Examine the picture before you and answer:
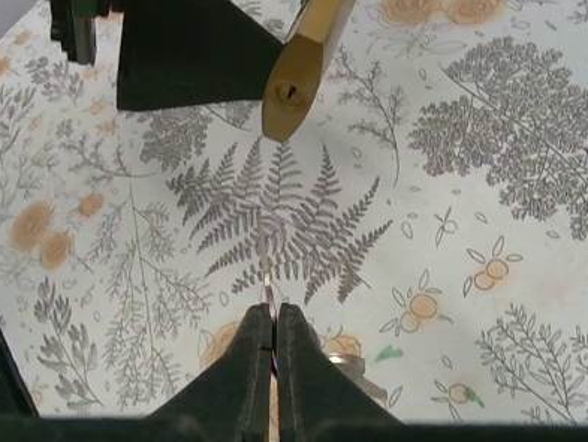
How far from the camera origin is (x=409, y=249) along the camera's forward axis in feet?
0.947

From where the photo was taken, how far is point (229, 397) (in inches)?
3.40

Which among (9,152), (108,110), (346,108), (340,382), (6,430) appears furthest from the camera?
(9,152)

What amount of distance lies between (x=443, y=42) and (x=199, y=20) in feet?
0.530

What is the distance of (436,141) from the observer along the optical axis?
1.021 ft

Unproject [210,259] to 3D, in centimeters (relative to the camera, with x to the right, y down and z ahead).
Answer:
(-4.9, 2.3, 33.9)

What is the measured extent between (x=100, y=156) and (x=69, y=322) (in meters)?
0.129

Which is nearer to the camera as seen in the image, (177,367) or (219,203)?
(177,367)

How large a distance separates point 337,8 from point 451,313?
14.7 centimetres

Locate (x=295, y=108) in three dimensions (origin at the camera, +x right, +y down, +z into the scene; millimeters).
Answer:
(0, -38, 203)

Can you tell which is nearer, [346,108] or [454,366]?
[454,366]

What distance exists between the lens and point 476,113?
31.0cm

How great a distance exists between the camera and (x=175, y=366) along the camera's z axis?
0.313 m

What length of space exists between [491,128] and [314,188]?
9.7 centimetres

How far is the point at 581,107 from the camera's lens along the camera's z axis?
0.938 feet

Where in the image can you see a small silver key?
(271, 300)

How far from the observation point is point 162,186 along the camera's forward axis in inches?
15.12

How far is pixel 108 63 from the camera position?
18.87 inches
